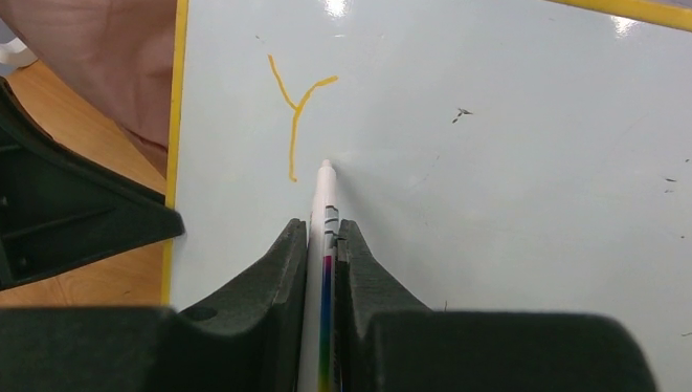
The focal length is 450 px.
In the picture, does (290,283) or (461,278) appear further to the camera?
(461,278)

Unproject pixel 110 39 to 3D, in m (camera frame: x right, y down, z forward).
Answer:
(-0.132, -0.087, 0.245)

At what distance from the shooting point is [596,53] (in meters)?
0.147

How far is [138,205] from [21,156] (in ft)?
0.183

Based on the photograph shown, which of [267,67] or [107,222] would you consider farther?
[107,222]

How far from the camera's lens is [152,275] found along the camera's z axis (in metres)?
0.371

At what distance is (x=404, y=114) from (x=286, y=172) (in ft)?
0.201

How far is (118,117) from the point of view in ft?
0.913

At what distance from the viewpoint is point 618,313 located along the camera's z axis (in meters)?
0.170

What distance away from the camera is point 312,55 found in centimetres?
18.2

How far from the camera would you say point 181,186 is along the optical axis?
0.232 m

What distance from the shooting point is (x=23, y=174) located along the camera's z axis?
20.5 cm

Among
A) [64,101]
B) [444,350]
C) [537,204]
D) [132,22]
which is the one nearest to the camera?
[444,350]

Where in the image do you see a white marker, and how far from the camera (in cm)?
[326,197], 16.1 cm

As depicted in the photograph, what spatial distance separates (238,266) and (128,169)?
255 mm

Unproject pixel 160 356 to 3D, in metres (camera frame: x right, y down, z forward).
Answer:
(-0.015, 0.013, 0.036)

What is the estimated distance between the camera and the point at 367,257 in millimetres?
110

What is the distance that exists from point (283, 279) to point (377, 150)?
100 mm
